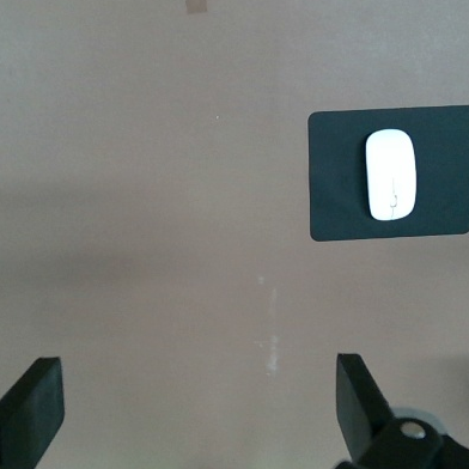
Estimate the white mouse at [390, 159]'s real width, not how big it looks in the image. -> About 2.3 in
How long is the white mouse at [390, 159] in actual size? -> About 4.3 in
I want to know how far the white mouse at [390, 159] is from the camera. -> About 21.9 in
